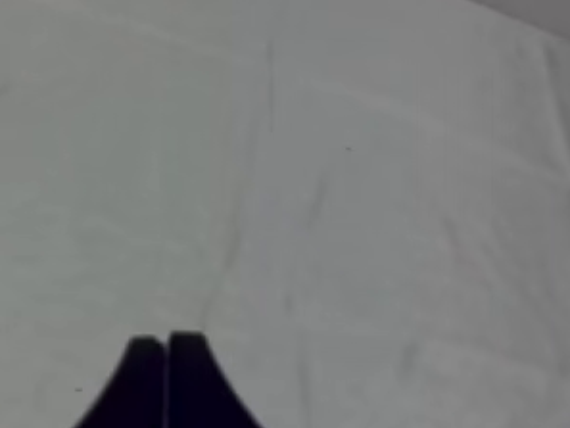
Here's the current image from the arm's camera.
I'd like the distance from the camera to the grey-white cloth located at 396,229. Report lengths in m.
roughly 0.394 m
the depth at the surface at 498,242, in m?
roughly 0.415 m
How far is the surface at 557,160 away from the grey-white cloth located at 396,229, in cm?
roughly 17.0 cm
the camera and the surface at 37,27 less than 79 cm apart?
yes
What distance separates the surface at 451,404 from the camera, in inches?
roughly 12.9 in
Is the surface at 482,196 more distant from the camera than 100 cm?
no
